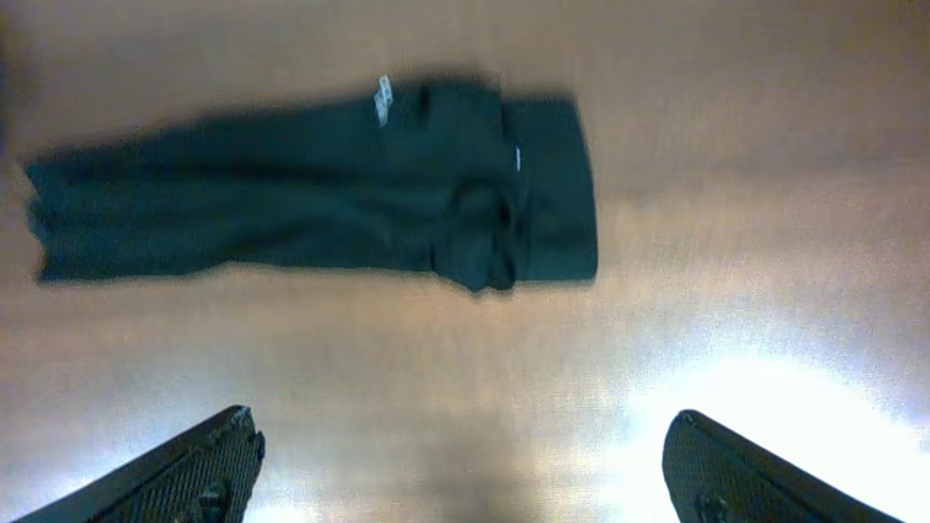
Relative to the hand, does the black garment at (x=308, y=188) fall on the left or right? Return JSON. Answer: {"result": "left"}
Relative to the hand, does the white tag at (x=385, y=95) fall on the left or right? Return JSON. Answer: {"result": "left"}
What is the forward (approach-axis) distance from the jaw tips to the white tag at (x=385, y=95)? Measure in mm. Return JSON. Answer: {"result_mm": 409}
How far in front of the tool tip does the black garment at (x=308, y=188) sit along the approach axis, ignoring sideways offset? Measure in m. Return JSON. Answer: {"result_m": 0.368}
